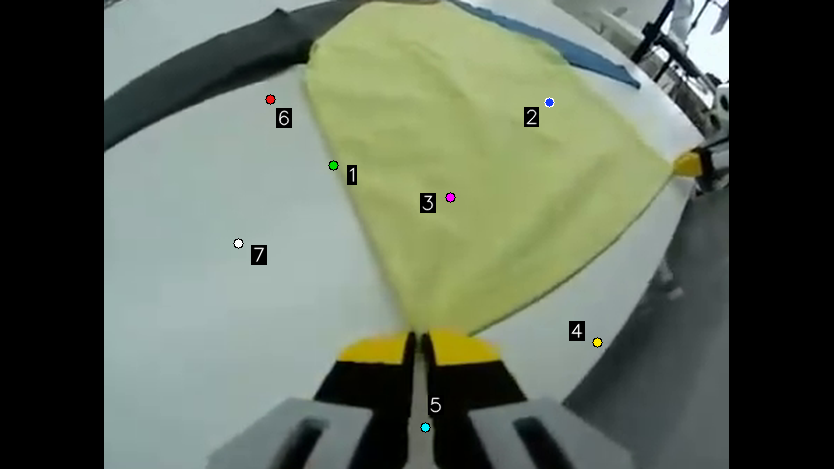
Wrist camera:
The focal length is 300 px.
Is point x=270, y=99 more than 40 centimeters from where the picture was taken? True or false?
false
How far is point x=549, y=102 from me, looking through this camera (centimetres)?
Somewhere near 26.4 centimeters.
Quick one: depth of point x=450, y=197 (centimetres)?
It's about 17.5 centimeters away.
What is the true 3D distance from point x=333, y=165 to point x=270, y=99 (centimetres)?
I'd say 8.6 centimeters.
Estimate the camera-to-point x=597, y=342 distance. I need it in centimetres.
15.4 centimeters from the camera.
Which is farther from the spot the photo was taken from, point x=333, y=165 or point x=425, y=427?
That's point x=333, y=165.
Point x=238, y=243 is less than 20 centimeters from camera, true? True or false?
true
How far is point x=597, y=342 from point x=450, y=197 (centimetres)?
It's about 13.3 centimeters.
